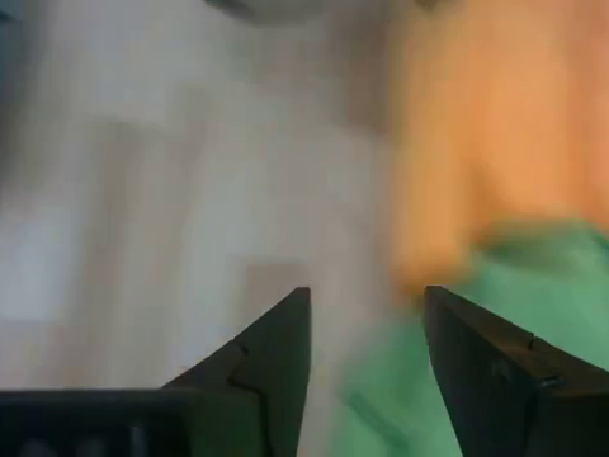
Q1. Find the depth of the point at (543, 132). Measure in cm.
A1. 21.9 centimetres

Q2. The point at (22, 414) or the point at (316, 297), farther from camera?
A2. the point at (316, 297)

Q3. Depth of the point at (605, 145) from the viewer, in cm?
A3. 21.6 centimetres

Q4. Give me the range from the camera to the point at (70, 43). Measure in cm.
A4. 24.3 centimetres

Q5. Please report the distance between the lens and the point at (231, 74). Measure in cm.
A5. 23.6 centimetres

Q6. Judging from the image, how far is the point at (70, 43) from the point at (231, 74), in cm?
A6. 9.4 centimetres

Q7. please estimate depth for the point at (229, 206)
Measure in cm.
A7. 21.7 centimetres

